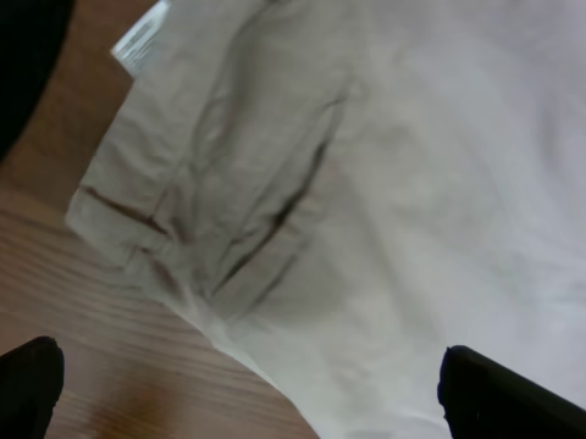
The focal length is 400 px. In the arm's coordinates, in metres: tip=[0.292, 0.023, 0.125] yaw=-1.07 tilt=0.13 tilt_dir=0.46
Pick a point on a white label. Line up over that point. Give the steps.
White label: at (142, 35)
Where the gripper would land: (251, 225)
Gap right in the picture ≈ -0.055 m
Gap up in the picture ≈ 0.087 m
Picture right, in the arm's axes = (cos(yaw), sin(yaw)) = (cos(-1.07), sin(-1.07)) = (0.480, -0.877)
Picture up, in the arm's axes = (-sin(yaw), cos(yaw)) = (0.877, 0.480)
Move = gap right × picture right + gap up × picture up = -0.055 × (0.480, -0.877) + 0.087 × (0.877, 0.480) = (0.050, 0.090) m
New position = tip + move = (0.292, 0.023) + (0.050, 0.090) = (0.342, 0.113) m
Length of the move = √(0.050² + 0.090²) = 0.103 m
Lined up before the move (within 0.02 m)? 0.103 ≥ 0.02, so no
